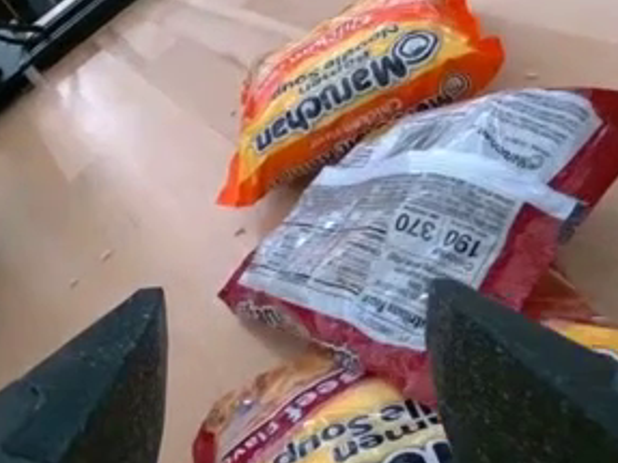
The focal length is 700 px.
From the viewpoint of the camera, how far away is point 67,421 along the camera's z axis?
6.4 cm

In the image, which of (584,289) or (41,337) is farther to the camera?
(41,337)

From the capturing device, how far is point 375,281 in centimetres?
21.1

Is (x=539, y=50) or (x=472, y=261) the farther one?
(x=539, y=50)

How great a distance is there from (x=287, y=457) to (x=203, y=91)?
345 millimetres

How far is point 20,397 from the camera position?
0.223 ft

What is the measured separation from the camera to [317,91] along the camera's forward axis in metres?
0.325

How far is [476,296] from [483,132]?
13.4 cm

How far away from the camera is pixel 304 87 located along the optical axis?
33.2 centimetres

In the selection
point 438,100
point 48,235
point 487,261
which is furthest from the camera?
point 48,235

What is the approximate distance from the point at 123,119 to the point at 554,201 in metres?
0.373

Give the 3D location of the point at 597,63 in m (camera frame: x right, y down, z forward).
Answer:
(0.124, -0.073, 0.318)

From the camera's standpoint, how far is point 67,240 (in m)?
0.418

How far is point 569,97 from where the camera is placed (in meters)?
0.223

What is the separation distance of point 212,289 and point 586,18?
218 millimetres

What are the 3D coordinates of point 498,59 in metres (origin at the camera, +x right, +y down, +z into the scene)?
(0.079, -0.073, 0.304)

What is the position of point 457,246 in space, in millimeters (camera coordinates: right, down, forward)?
(41, 4, 203)

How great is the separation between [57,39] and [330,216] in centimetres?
53.5

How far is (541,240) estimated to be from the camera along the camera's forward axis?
0.198m

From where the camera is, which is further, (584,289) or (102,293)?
(102,293)

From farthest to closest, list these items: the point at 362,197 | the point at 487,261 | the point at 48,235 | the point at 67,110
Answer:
the point at 67,110 → the point at 48,235 → the point at 362,197 → the point at 487,261

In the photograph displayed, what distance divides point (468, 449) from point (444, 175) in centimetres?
13.1

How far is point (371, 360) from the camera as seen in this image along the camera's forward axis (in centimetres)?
19.0
